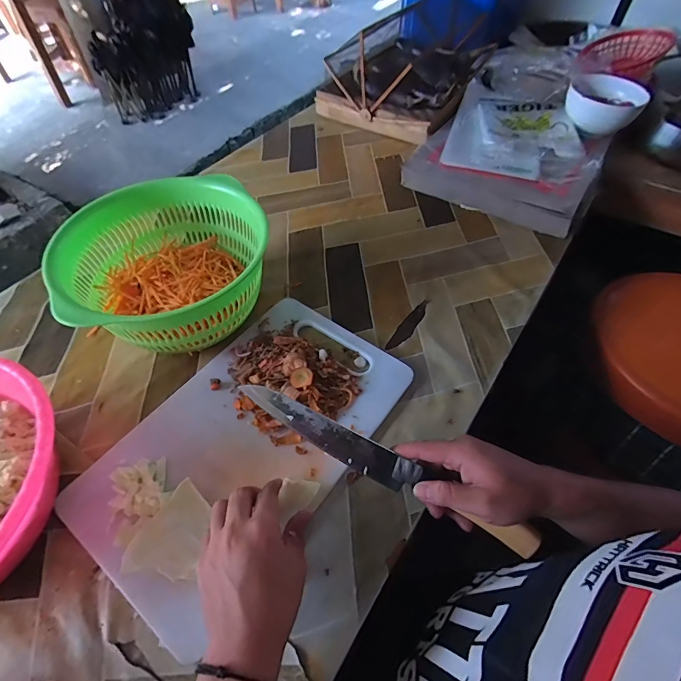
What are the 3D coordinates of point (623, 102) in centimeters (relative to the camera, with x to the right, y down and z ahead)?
(48.7, -40.9, 67.5)

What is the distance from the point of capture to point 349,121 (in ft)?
2.60

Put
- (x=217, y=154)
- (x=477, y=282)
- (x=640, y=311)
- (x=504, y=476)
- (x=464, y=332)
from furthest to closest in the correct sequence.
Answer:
(x=217, y=154) > (x=640, y=311) > (x=477, y=282) > (x=464, y=332) > (x=504, y=476)

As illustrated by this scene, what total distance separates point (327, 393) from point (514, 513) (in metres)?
0.20

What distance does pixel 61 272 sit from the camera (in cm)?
38.9

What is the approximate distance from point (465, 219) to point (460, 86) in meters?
0.35

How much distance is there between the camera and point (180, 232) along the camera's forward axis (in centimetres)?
52.0

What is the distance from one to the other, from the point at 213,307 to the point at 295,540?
0.22 meters

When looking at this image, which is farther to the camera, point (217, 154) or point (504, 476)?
point (217, 154)

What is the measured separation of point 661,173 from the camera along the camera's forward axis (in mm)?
689

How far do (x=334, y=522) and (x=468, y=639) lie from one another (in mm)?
135

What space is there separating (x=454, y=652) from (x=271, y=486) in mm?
177

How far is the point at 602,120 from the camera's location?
0.68 m

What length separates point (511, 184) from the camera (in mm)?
625

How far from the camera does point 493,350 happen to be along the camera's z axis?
474 millimetres

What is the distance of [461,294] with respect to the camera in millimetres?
528

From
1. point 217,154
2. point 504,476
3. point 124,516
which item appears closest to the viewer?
point 504,476

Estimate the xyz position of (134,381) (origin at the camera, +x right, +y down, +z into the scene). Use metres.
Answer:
(-0.237, 0.047, 0.450)

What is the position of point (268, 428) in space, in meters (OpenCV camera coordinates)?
(-0.074, 0.091, 0.406)

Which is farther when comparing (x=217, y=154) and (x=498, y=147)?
(x=217, y=154)

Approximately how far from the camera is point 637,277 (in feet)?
2.22

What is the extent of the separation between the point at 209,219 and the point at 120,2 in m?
2.47

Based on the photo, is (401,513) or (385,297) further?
(385,297)
